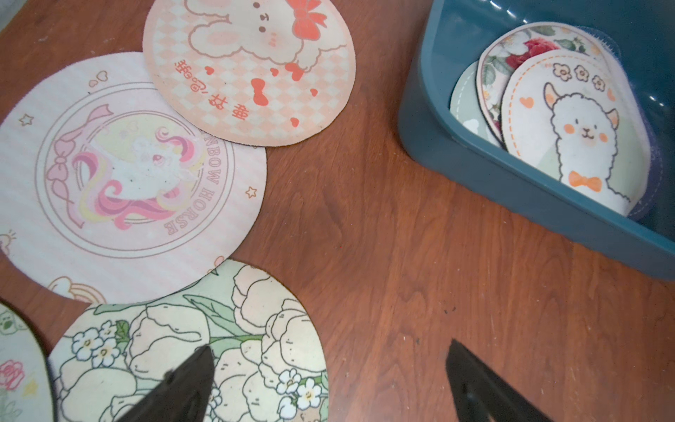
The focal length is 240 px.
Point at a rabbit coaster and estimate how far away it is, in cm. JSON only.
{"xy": [248, 66], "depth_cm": 20.1}
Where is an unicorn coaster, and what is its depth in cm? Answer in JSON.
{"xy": [120, 174], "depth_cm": 16.8}
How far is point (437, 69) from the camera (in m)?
0.24
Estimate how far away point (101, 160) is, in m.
0.17
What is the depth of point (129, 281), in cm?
15.6
